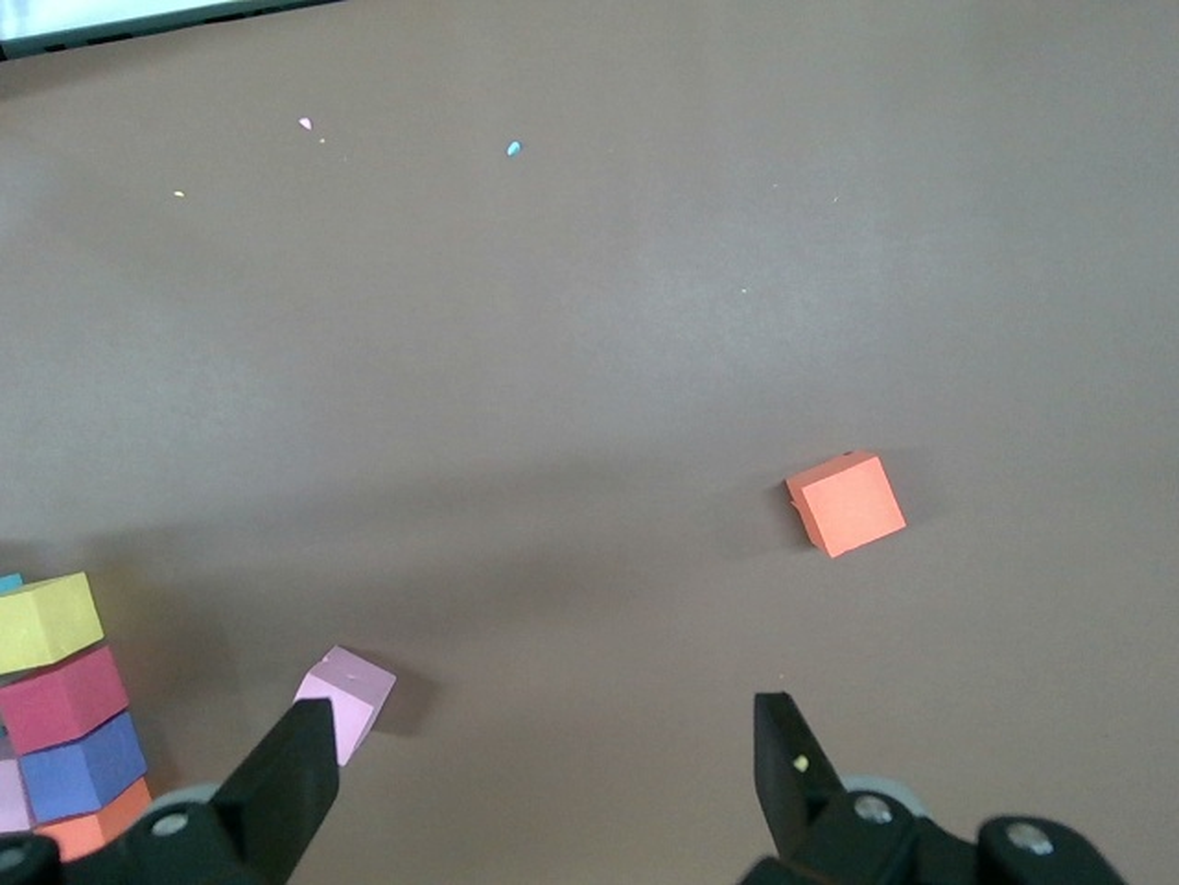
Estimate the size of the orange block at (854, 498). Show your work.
True span ≈ 6.8 cm
Endpoints: (804, 520), (889, 484)
Span in the image = √((889 − 804)² + (520 − 484)²) = 92 px
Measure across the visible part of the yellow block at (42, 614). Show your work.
True span ≈ 6.7 cm
Endpoints: (36, 582), (53, 662)
Span in the image = √((53 − 36)² + (662 − 582)²) = 82 px
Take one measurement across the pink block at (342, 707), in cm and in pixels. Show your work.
True span ≈ 6.6 cm
Endpoints: (300, 685), (372, 723)
Span in the image = √((372 − 300)² + (723 − 685)²) = 81 px
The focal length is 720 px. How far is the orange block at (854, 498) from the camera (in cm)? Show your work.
Depth = focal length × true span ÷ span in the image = 720 × 6.8 ÷ 92 = 53.2 cm
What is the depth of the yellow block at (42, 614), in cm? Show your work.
Depth = focal length × true span ÷ span in the image = 720 × 6.7 ÷ 82 = 58.8 cm
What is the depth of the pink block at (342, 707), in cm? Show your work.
Depth = focal length × true span ÷ span in the image = 720 × 6.6 ÷ 81 = 58.7 cm
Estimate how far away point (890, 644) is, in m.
0.604
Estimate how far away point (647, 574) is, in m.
0.610
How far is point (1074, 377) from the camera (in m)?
0.571
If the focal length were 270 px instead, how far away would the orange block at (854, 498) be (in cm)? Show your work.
Depth = focal length × true span ÷ span in the image = 270 × 6.8 ÷ 92 = 20.0 cm
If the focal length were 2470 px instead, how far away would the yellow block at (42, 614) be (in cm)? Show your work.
Depth = focal length × true span ÷ span in the image = 2470 × 6.7 ÷ 82 = 201.8 cm
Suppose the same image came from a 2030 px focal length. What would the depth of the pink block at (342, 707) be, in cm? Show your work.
Depth = focal length × true span ÷ span in the image = 2030 × 6.6 ÷ 81 = 165.4 cm
